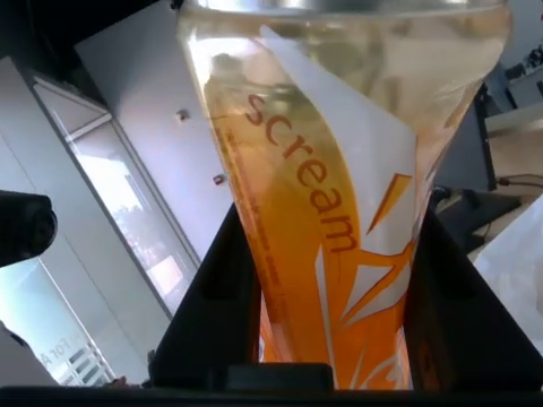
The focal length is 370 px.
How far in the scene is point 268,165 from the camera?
72mm

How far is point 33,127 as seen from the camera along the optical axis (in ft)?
8.355

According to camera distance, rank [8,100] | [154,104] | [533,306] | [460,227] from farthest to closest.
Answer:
[154,104]
[8,100]
[460,227]
[533,306]

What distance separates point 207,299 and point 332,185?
0.118ft

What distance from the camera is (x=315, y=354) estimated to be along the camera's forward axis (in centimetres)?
9.1

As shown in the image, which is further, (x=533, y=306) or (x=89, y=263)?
(x=89, y=263)

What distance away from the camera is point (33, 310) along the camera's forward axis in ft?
8.564

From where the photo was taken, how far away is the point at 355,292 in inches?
3.11

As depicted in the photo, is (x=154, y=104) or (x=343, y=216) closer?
(x=343, y=216)

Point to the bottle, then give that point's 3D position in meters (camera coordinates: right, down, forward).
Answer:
(329, 215), at (0.012, 0.002, 0.072)

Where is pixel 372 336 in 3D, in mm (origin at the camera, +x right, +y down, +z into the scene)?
(25, 32, 87)

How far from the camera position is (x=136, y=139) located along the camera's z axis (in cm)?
379.3

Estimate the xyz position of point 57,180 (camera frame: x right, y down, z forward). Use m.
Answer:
(-1.448, -0.157, 2.588)

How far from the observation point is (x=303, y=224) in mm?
73

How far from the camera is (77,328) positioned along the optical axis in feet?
8.668

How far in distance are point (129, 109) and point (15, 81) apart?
1260mm

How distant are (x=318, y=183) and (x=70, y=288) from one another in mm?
2960
